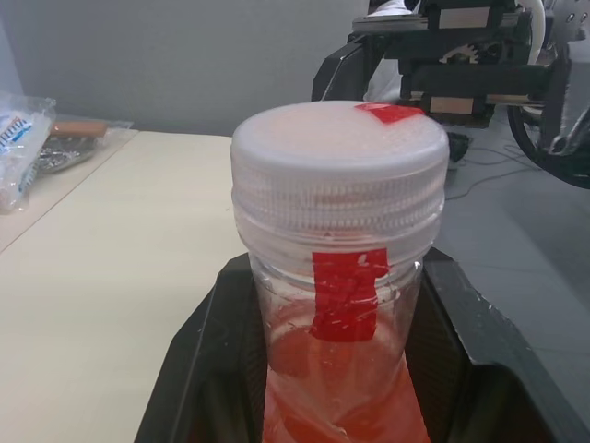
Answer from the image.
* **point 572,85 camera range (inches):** 4
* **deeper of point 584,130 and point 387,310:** point 584,130
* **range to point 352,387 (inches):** 3
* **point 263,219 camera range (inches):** 2
